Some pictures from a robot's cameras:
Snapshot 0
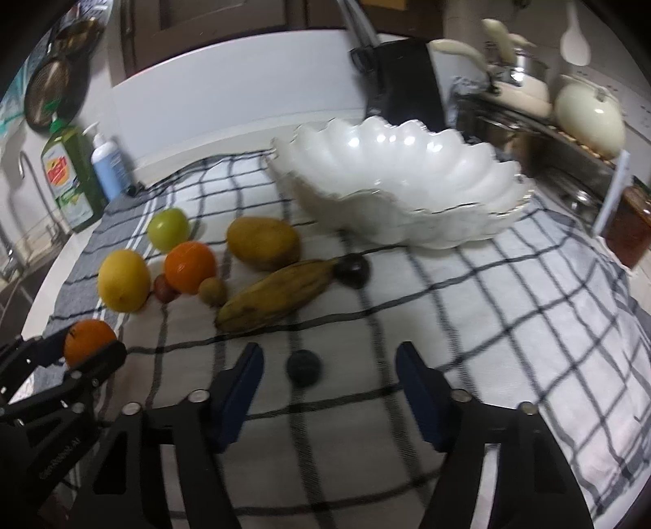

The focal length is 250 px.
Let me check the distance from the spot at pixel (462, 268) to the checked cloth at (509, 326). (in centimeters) 6.6 cm
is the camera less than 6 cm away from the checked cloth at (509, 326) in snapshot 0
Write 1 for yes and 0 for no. 0
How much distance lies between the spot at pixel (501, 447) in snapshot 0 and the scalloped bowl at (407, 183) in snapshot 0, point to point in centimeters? 30.9 cm
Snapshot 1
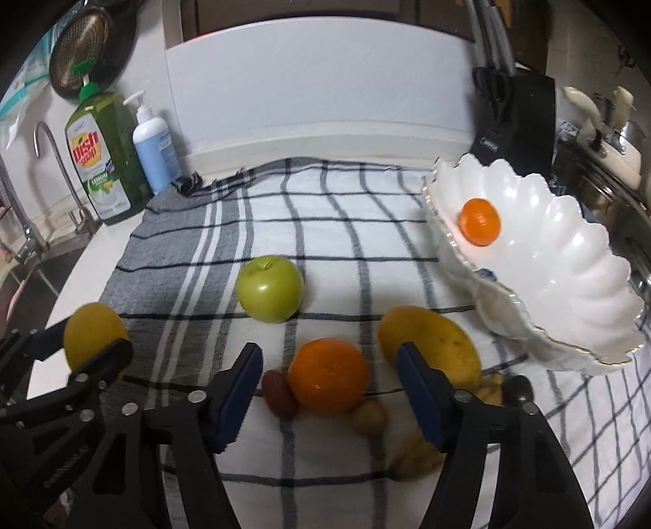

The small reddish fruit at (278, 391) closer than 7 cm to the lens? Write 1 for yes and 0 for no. 0
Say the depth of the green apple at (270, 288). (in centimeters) 16.0 cm
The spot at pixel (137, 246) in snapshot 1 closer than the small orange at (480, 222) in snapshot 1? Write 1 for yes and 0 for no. 0
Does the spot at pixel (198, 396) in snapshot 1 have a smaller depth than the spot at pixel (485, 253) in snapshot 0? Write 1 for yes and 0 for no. 1
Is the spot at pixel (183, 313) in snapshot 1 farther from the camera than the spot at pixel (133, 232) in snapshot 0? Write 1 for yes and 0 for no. 0
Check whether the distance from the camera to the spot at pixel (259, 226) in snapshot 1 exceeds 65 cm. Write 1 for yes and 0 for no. 0
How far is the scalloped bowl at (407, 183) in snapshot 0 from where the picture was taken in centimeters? 30.0 cm
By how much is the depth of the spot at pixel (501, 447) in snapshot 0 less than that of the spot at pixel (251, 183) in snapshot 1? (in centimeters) 26.3 cm
